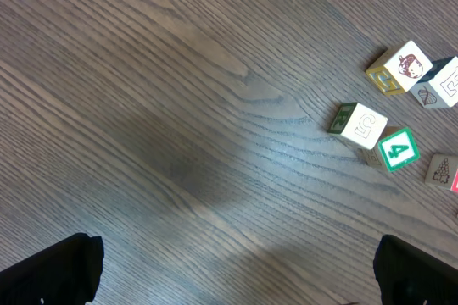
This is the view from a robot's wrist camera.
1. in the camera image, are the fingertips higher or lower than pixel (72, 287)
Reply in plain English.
The fingertips are higher in the camera image.
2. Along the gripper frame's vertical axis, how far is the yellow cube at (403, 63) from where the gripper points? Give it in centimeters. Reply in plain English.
The TCP, moving up or down in the gripper's frame to center on the yellow cube at (403, 63), needs to go 4.0 centimeters up.
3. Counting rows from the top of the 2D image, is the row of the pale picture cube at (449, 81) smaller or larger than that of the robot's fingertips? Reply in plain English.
The row number is smaller for the pale picture cube at (449, 81).
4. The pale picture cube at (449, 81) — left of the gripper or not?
no
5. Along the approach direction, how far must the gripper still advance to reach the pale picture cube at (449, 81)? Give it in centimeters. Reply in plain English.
The gripper's remaining advance to be level with the pale picture cube at (449, 81) is 15.8 centimeters.
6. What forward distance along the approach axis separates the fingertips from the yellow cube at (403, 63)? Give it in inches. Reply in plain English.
Ignoring sideways offset, the yellow cube at (403, 63) is ahead of the fingertips along the gripper's pointing direction by 6.3 inches.
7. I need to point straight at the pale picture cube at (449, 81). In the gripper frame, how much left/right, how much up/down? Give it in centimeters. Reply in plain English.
Aligning the claw with the pale picture cube at (449, 81) in the gripper's frame takes 18.3 centimeters to the right and 2.6 centimeters up.
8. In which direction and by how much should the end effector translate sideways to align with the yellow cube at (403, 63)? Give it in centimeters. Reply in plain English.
The left/right displacement of the yellow cube at (403, 63) relative to the tool tip is 14.3 centimeters to the right.
